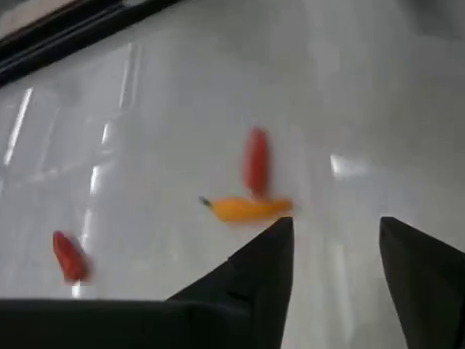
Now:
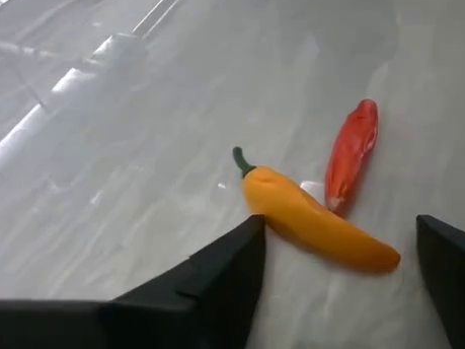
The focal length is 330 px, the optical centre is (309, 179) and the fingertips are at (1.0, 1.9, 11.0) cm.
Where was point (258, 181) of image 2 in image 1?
[221, 205]
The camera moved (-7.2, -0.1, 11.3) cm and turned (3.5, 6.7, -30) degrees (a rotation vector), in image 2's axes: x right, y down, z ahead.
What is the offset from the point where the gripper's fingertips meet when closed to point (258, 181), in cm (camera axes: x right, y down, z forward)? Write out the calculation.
Match in image 1: (221, 205)
Lens distortion: small
Without the rotation = (221, 205) rotated by (-3.5, -6.7, 30) degrees = (173, 166)
Disparity in x = 173 − 258 = -85 px
Pixels from centre = 173 − 309 = -136 px
Depth = (focal length × move right − pixels from centre × move ahead) ÷ disparity = (330 × (-7.2) − (-136) × 11.3) ÷ (-85) = (-2376 − (-1536.8)) ÷ (-85) = -839.2 ÷ (-85) = 9.9 cm
Right of the camera = (x − centre x) × depth ÷ focal length = (258 − 309) × 9.9 ÷ 330 = -1.5 cm
Down from the camera = (y − centre y) × depth ÷ focal length = (181 − 179) × 9.9 ÷ 330 = 0.1 cm
From the fingertips = (right, down, depth) − fingertips = (-1.5, 0.1, 9.9) − (1.0, 1.9, 11.0) = (-2.5, -1.8, -1.1) cm
Would closing now pinch that exact spot? no
